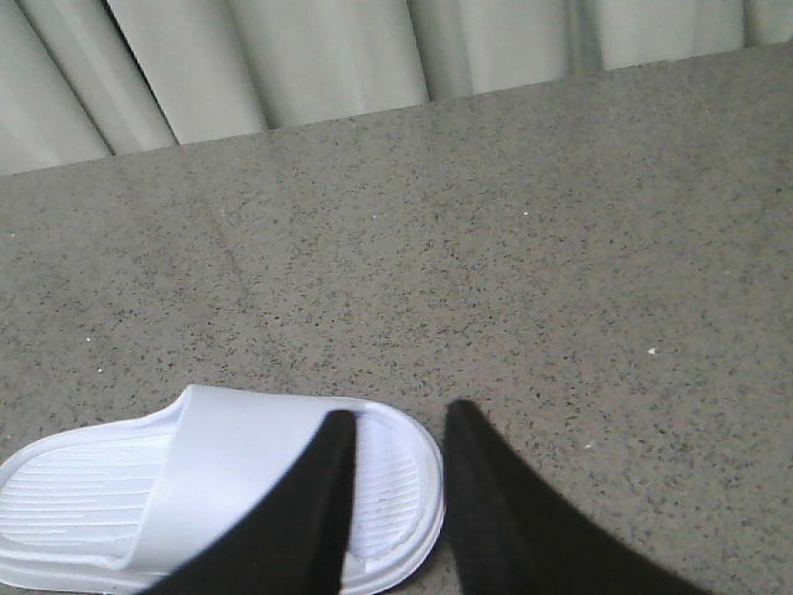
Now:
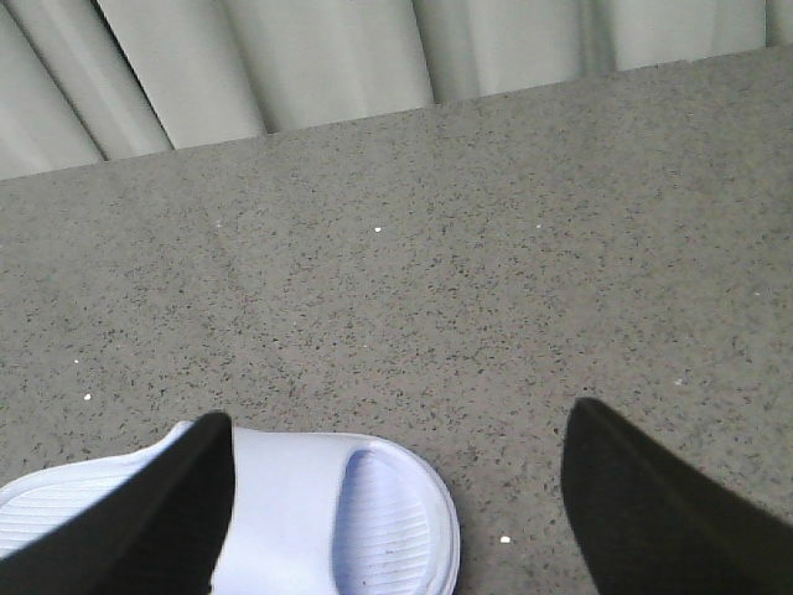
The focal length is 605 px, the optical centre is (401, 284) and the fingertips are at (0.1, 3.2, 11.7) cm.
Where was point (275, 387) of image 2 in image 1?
[277, 360]
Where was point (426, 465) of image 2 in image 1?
[418, 425]
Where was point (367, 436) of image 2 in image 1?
[363, 400]
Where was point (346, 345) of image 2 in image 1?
[343, 322]
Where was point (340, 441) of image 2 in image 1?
[338, 403]
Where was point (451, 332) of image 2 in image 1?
[442, 309]
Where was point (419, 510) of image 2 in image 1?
[410, 462]
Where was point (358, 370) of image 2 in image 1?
[355, 344]
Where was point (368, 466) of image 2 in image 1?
[364, 426]
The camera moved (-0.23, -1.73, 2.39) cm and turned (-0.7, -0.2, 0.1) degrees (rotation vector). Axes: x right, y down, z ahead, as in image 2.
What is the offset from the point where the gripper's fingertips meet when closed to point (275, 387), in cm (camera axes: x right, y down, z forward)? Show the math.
Match in image 1: (277, 360)
Lens distortion: small
Corrected for the turn = (277, 360) rotated by (0.7, 0.2, -0.1) degrees = (280, 353)
Shift in y = 353 - 387 = -34 px
Pixels from centre = 353 - 284 = 69 px
Depth = (focal length * move down - pixels from centre * move ahead) / shift = (605 * (-1.73) - 69 * 2.39) / (-34) = (-1046.65 - 164.91) / (-34) = -1211.56 / (-34) = 35.6 cm
Right of the camera = (x - centre x) * depth / focal length = (275 - 401) * 35.6 / 605 = -7.4 cm
Down from the camera = (y - centre y) * depth / focal length = (387 - 284) * 35.6 / 605 = 6.1 cm
Offset = (right, down, depth) - fingertips = (-7.4, 6.1, 35.6) - (0.1, 3.2, 11.7) = (-7.5, 2.9, 23.9) cm
Between the fingers? no
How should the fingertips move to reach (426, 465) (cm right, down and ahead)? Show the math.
Match in image 1: (418, 425)
Lens distortion: small
Corrected for the turn = (418, 425) rotated by (0.7, 0.2, -0.1) degrees = (420, 417)
Shift in y = 417 - 465 = -48 px
Pixels from centre = 417 - 284 = 133 px
Depth = (focal length * move down - pixels from centre * move ahead) / shift = (605 * (-1.73) - 133 * 2.39) / (-48) = (-1046.65 - 317.87) / (-48) = -1364.52 / (-48) = 28.4 cm
Right of the camera = (x - centre x) * depth / focal length = (426 - 401) * 28.4 / 605 = 1.2 cm
Down from the camera = (y - centre y) * depth / focal length = (465 - 284) * 28.4 / 605 = 8.5 cm
Offset = (right, down, depth) - fingertips = (1.2, 8.5, 28.4) - (0.1, 3.2, 11.7) = (1.1, 5.3, 16.7) cm
Between the fingers? no
